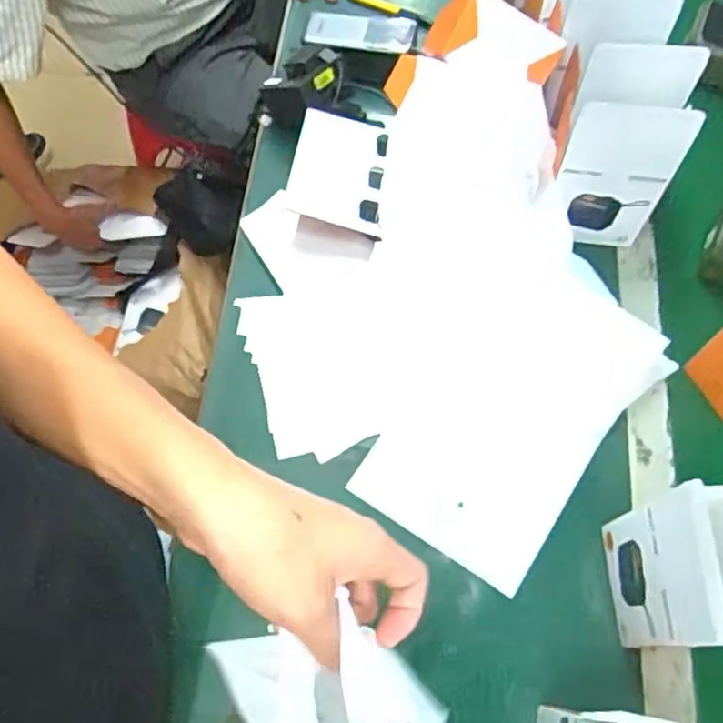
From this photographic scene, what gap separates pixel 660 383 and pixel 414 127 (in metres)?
0.329

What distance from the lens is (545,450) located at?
24.16 inches

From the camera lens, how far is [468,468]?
2.026ft

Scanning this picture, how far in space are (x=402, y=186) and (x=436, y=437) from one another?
9.39 inches

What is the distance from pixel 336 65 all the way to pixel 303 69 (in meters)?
0.037

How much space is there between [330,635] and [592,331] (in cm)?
39.8

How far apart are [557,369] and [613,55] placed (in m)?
0.276

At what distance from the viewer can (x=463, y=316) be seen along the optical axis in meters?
0.642

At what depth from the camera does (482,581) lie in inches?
22.37

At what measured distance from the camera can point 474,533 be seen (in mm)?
593

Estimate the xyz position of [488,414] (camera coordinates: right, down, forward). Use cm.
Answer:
(11.9, 4.9, 63.1)

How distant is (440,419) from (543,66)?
33.1cm

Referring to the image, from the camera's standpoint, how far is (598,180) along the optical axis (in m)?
0.616

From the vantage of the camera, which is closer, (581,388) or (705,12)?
(581,388)

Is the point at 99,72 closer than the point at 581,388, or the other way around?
the point at 581,388

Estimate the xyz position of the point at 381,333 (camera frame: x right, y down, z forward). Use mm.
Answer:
(19, -27, 649)

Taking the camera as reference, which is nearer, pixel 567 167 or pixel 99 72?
pixel 567 167

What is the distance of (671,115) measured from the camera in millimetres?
546

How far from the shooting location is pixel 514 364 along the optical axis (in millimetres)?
632

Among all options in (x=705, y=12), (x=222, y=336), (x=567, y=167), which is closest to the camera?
(x=567, y=167)

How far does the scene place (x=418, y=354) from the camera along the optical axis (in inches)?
25.31

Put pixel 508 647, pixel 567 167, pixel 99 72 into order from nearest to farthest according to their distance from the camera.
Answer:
pixel 508 647 < pixel 567 167 < pixel 99 72

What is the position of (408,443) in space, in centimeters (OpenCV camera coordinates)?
(4.4, 7.6, 62.5)
